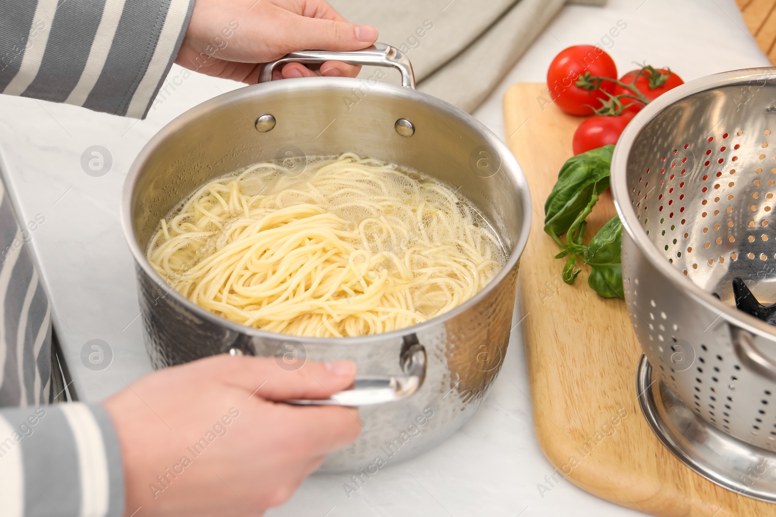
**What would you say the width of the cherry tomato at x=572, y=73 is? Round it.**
About 0.05 metres

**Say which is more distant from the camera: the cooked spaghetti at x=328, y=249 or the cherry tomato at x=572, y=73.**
The cherry tomato

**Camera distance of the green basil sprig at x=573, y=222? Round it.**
About 0.62 metres

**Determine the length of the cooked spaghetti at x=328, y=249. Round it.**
About 0.21 metres

